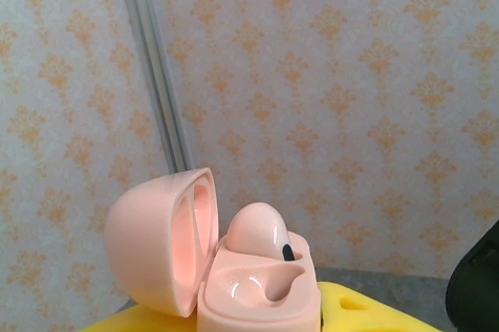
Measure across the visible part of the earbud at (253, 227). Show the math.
Real span ≈ 1.1 cm
Edges: (231, 224), (288, 234)
Span in the image = √((288 - 231)² + (234 - 224)²) = 58 px
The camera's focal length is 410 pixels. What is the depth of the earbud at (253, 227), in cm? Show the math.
Depth = focal length · real span / span in the image = 410 · 1.1 / 58 = 7.8 cm
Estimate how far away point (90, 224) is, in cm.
66.4
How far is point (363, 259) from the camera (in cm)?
75.7
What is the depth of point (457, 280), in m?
0.190
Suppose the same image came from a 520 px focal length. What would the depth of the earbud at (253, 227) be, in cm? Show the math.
Depth = focal length · real span / span in the image = 520 · 1.1 / 58 = 9.9 cm
